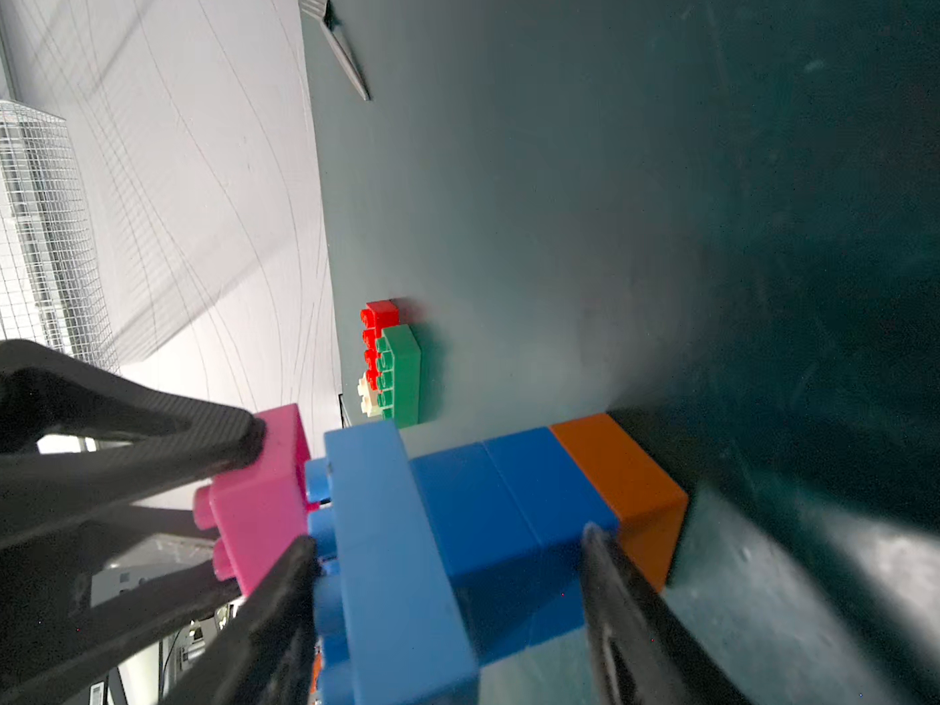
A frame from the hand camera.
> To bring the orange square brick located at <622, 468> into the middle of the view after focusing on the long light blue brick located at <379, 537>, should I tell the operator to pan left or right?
right
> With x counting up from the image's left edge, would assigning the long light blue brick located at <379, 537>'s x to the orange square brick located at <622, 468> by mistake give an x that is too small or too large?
too small
